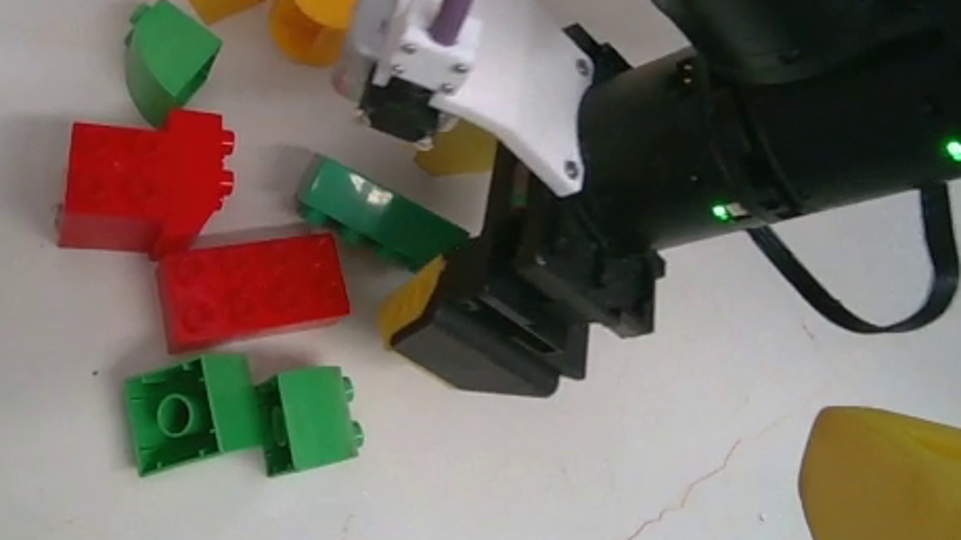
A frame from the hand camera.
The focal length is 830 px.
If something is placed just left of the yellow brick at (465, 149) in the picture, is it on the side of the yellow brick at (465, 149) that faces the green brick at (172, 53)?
yes

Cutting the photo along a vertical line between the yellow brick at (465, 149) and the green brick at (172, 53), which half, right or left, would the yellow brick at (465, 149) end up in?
right

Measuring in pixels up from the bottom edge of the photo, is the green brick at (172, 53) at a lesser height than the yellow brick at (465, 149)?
no

